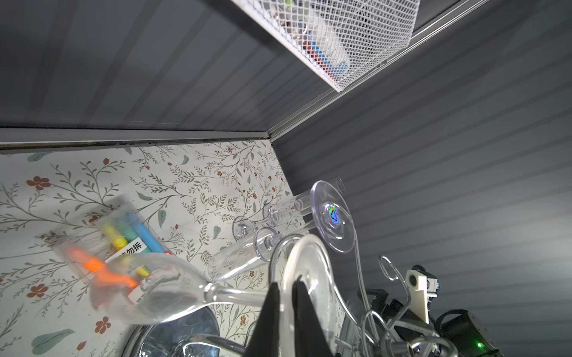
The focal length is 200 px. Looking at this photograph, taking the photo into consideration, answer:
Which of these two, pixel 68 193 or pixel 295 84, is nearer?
pixel 68 193

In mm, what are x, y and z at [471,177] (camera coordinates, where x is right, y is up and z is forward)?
(546, 4, 590)

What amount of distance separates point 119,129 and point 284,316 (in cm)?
46.6

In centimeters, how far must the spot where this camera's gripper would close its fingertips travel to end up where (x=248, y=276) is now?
43.2

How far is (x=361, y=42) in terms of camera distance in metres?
0.263

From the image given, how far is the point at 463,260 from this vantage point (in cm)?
63.4

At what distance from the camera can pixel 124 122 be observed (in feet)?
1.240

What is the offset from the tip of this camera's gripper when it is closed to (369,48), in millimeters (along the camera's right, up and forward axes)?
(114, 216, 177)

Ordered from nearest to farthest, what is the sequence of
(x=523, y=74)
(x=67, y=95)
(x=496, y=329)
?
(x=67, y=95) → (x=523, y=74) → (x=496, y=329)

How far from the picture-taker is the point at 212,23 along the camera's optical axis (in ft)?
0.878

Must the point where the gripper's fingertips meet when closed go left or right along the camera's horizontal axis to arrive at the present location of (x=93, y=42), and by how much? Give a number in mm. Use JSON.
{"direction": "left", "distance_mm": 217}

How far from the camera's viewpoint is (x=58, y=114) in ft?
0.965

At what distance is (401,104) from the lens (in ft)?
2.102

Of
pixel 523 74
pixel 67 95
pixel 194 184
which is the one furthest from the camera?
pixel 523 74

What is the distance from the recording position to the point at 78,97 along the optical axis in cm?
28.2

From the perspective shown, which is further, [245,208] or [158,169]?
[245,208]

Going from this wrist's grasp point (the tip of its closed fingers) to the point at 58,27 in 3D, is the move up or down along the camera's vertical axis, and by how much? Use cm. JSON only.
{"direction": "up", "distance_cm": 19.1}

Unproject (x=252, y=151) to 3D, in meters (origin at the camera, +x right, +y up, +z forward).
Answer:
(-0.114, 0.087, 0.675)

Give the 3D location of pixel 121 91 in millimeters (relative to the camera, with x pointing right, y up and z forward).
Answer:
(-252, 126, 306)

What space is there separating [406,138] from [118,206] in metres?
0.755

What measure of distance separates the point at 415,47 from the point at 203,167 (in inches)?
27.14

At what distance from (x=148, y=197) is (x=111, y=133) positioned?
0.127 meters

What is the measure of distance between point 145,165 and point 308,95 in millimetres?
508

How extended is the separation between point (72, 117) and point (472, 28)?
2.991 ft

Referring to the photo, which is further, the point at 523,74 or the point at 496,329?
the point at 496,329

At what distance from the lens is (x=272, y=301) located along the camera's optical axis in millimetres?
78

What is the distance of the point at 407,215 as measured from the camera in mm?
684
